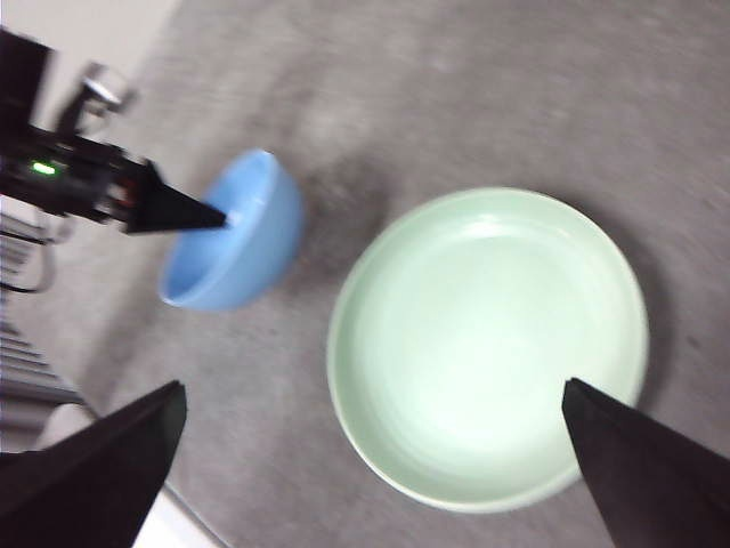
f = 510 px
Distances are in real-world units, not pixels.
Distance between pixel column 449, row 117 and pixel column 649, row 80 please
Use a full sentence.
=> From pixel column 449, row 117 to pixel column 649, row 80 it is 141 millimeters.
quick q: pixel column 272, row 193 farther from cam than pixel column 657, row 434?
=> Yes.
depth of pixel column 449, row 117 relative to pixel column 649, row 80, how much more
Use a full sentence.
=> Along the optical axis, pixel column 449, row 117 is offset behind pixel column 649, row 80 by 77 millimeters.
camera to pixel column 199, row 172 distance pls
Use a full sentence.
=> Pixel column 199, row 172 sits 573 millimeters from the camera.
